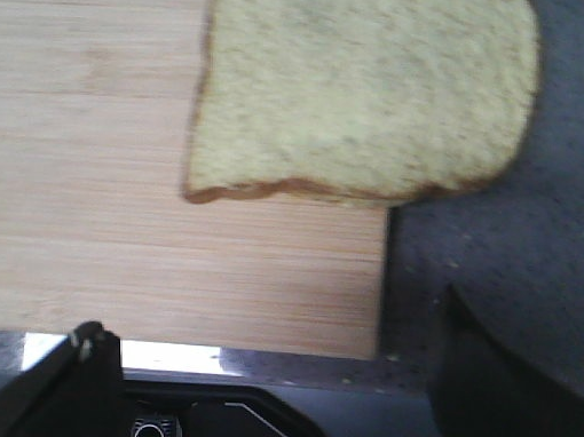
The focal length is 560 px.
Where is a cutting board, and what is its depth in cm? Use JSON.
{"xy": [50, 57], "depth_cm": 27.7}
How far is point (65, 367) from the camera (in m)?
0.093
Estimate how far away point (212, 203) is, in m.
0.256
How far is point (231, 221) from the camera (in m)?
0.254
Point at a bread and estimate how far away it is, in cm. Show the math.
Position in the image: (371, 74)
Endpoints: (205, 73), (538, 83)
Size in pixels = sqrt((538 - 205)**2 + (83 - 73)**2) = 333 px
Real size ~ 14.0 cm
Distance = focal length * real size / size in pixels = 560 * 14.0 / 333 = 23.5 cm
